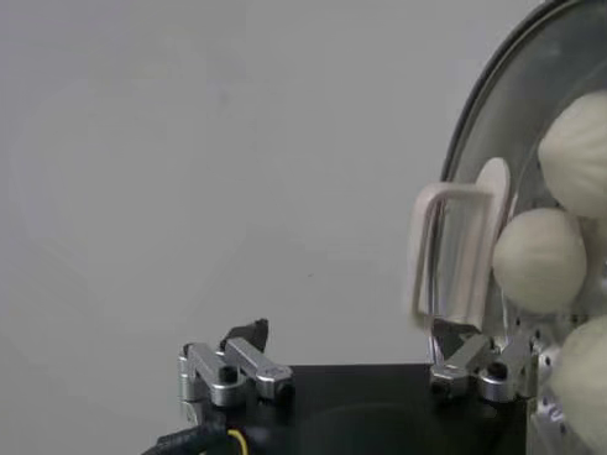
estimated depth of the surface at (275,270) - 56.3 centimeters
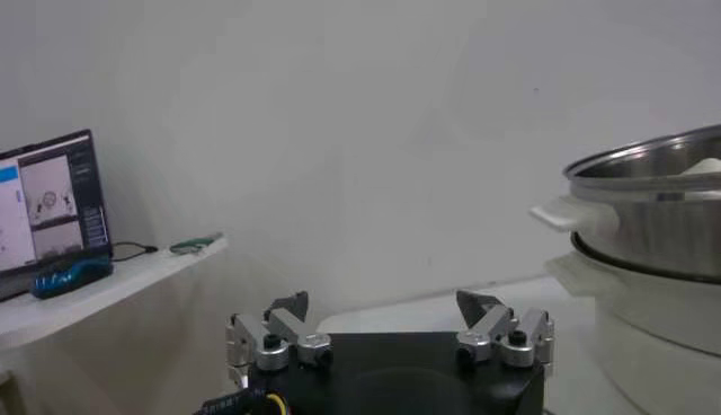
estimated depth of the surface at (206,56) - 70.4 centimeters
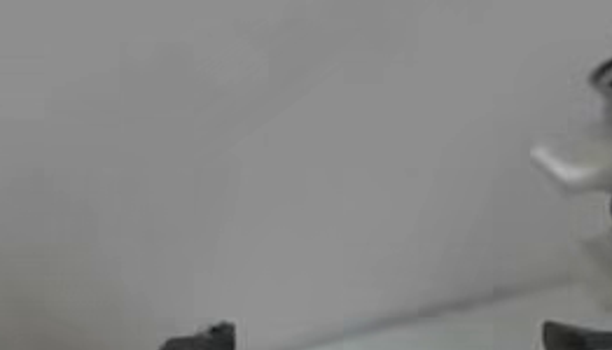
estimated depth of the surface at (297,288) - 74.3 centimeters
